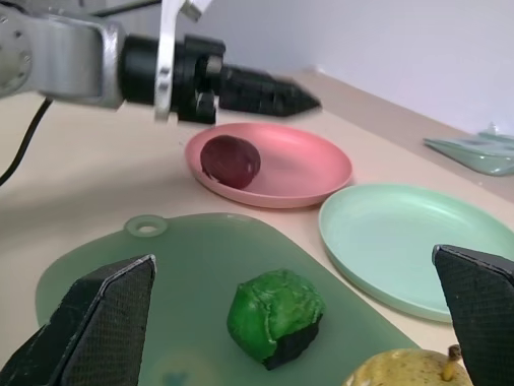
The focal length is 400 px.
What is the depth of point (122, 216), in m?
0.37
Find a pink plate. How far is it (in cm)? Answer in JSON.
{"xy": [304, 167], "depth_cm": 49.6}
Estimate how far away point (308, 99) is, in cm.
35.0
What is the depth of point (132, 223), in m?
0.36
